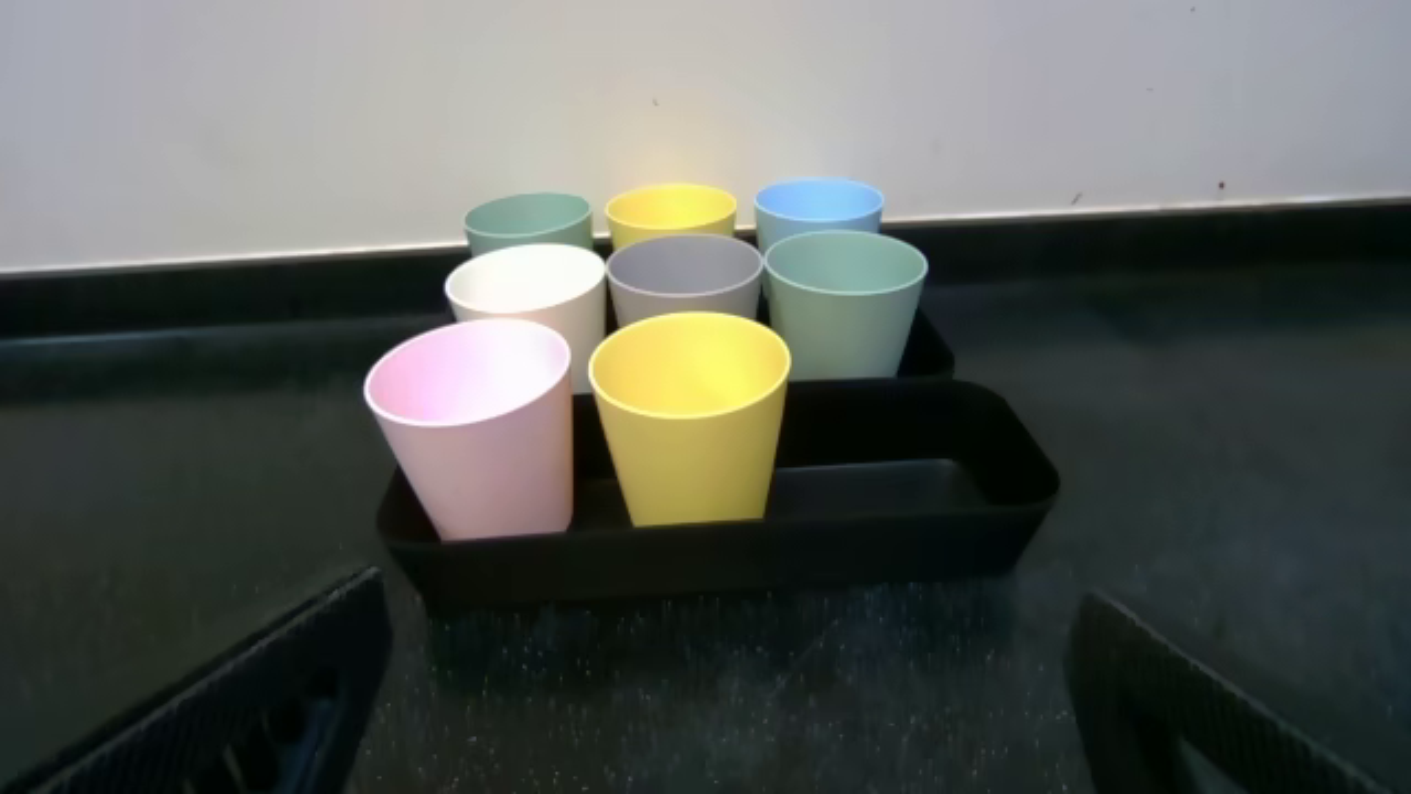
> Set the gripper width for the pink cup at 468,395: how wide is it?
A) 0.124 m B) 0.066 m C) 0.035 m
B
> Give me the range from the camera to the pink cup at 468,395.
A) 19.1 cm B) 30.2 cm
B
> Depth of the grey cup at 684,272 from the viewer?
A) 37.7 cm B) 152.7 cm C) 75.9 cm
A
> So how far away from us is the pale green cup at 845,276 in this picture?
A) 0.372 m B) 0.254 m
A
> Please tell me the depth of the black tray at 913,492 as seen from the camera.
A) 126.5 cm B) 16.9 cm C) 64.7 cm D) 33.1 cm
D
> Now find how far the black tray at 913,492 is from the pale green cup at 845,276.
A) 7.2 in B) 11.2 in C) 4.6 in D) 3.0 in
C
